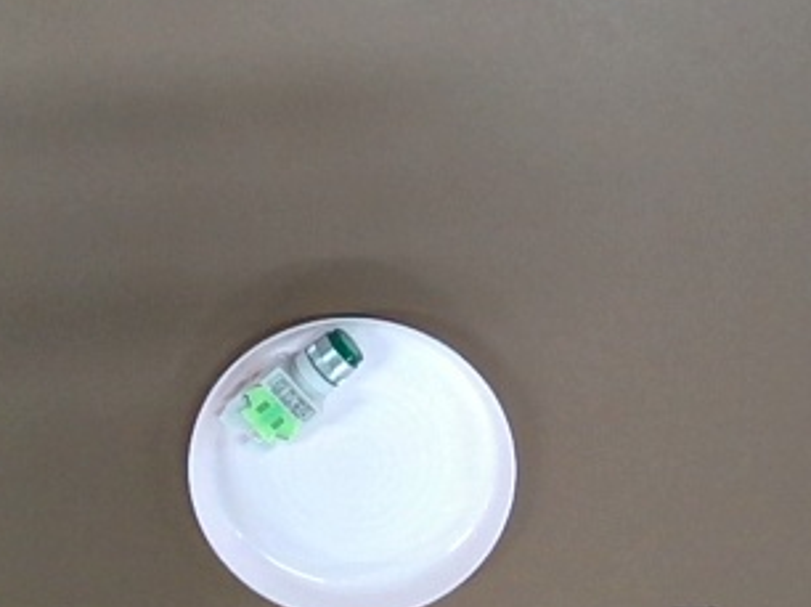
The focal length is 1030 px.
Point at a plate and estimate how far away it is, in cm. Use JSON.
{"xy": [356, 520], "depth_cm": 60.1}
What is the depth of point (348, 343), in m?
0.563
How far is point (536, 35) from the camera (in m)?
0.546
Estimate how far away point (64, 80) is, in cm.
54.5
